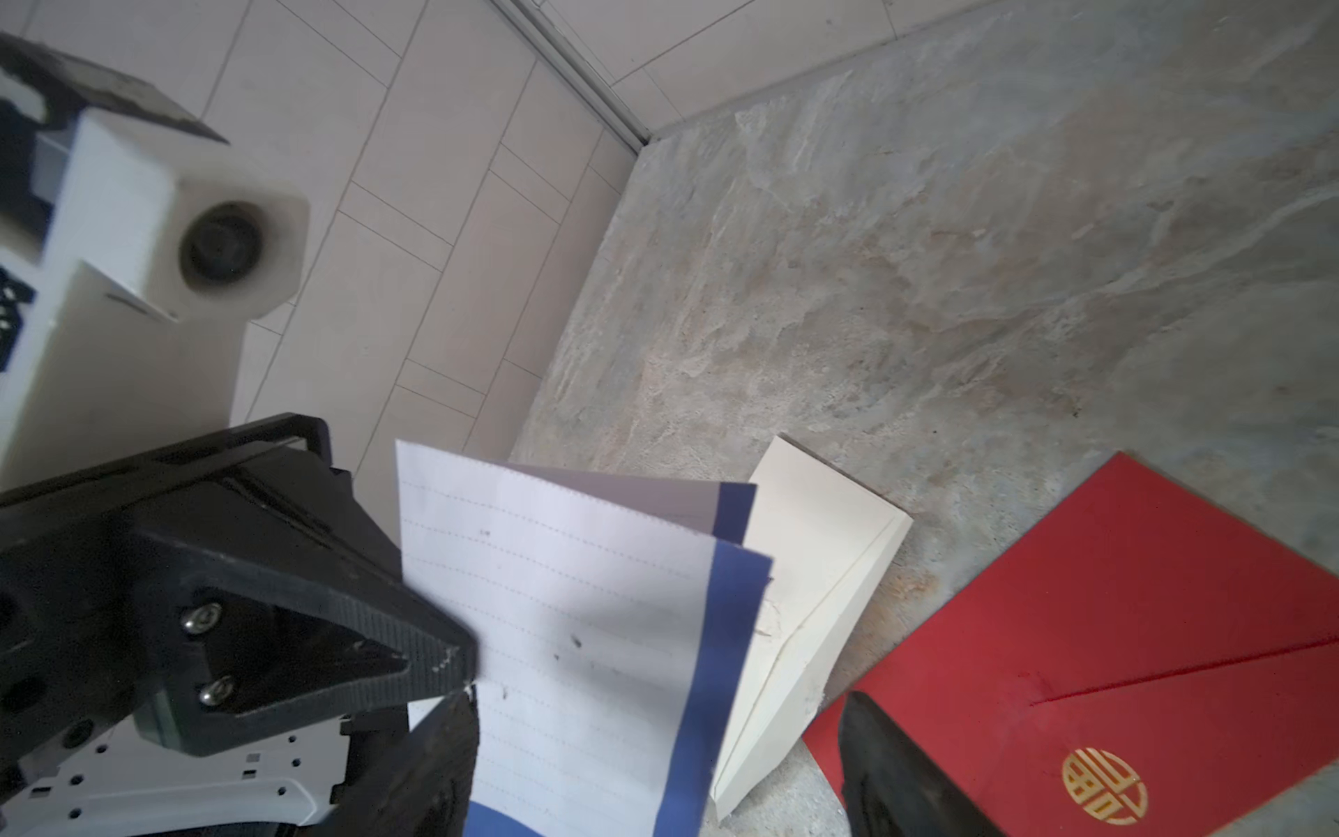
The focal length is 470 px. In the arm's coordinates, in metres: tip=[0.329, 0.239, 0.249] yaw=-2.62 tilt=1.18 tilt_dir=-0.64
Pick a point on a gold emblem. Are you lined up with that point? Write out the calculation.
Gold emblem: pixel (1104, 786)
Spot straight below the gripper: (679, 722)
Gap right in the picture: about 0.050 m
Gap up in the picture: about -0.018 m
Picture right, in the arm's axes = (cos(yaw), sin(yaw)) = (cos(-2.62), sin(-2.62)) = (-0.867, -0.498)
Picture up, in the arm's axes = (-sin(yaw), cos(yaw)) = (0.498, -0.867)
Move = gap right * picture right + gap up * picture up = 0.050 * (-0.867, -0.498) + (-0.018) * (0.498, -0.867) = (-0.052, -0.009) m
Goal = tip + move = (0.329, 0.239) + (-0.052, -0.009) = (0.277, 0.230) m
Distance to move = sqrt((-0.052)^2 + (-0.009)^2) = 0.053 m
Lined up (within 0.02 m)? 0.053 >= 0.02, so no
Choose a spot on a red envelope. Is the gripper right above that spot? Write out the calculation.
Red envelope: pixel (1118, 687)
Spot straight below the gripper: (679, 722)
Gap right in the picture: about 0.067 m
Gap up in the picture: about 0.016 m
Picture right, in the arm's axes = (cos(yaw), sin(yaw)) = (cos(-2.62), sin(-2.62)) = (-0.867, -0.498)
Picture up, in the arm's axes = (-sin(yaw), cos(yaw)) = (0.498, -0.867)
Move = gap right * picture right + gap up * picture up = 0.067 * (-0.867, -0.498) + 0.016 * (0.498, -0.867) = (-0.050, -0.047) m
Goal = tip + move = (0.329, 0.239) + (-0.050, -0.047) = (0.279, 0.192) m
Distance to move = sqrt((-0.050)^2 + (-0.047)^2) = 0.069 m
Lined up (within 0.02 m)? 0.069 >= 0.02, so no
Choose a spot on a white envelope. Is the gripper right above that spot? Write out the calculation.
White envelope: pixel (830, 530)
Spot straight below the gripper: (679, 722)
Gap right in the picture: about -0.043 m, ignoring height (the point only appears right of the landing spot because of the viewpoint)
Gap up in the picture: about 0.114 m
Picture right, in the arm's axes = (cos(yaw), sin(yaw)) = (cos(-2.62), sin(-2.62)) = (-0.867, -0.498)
Picture up, in the arm's axes = (-sin(yaw), cos(yaw)) = (0.498, -0.867)
Move = gap right * picture right + gap up * picture up = -0.043 * (-0.867, -0.498) + 0.114 * (0.498, -0.867) = (0.094, -0.077) m
Goal = tip + move = (0.329, 0.239) + (0.094, -0.077) = (0.423, 0.162) m
Distance to move = sqrt(0.094^2 + (-0.077)^2) = 0.122 m
Lined up (within 0.02 m)? 0.122 >= 0.02, so no
